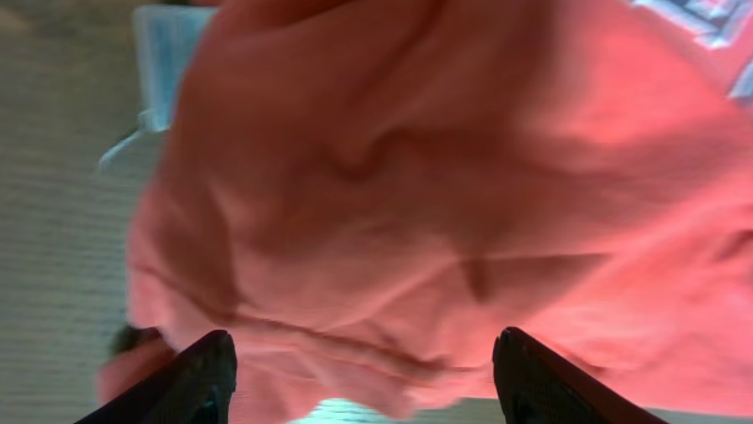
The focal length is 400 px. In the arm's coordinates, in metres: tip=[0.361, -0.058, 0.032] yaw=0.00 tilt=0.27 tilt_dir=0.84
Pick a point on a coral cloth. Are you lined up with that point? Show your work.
Coral cloth: pixel (460, 163)
Spot straight below the gripper: (342, 282)
Gap right in the image ≈ 0.039 m
Gap up in the image ≈ 0.038 m
Image right, in the arm's axes = (cos(yaw), sin(yaw)) = (cos(0.00), sin(0.00)) = (1.000, 0.000)
Image up, in the arm's axes = (-sin(yaw), cos(yaw)) = (0.000, 1.000)
Move = gap right × image right + gap up × image up = 0.039 × (1.000, 0.000) + 0.038 × (0.000, 1.000) = (0.039, 0.038) m
New position = tip + move = (0.361, -0.058) + (0.039, 0.038) = (0.400, -0.020) m
Distance to move = √(0.039² + 0.038²) = 0.054 m
Lined up (within 0.02 m)? 0.054 ≥ 0.02, so no
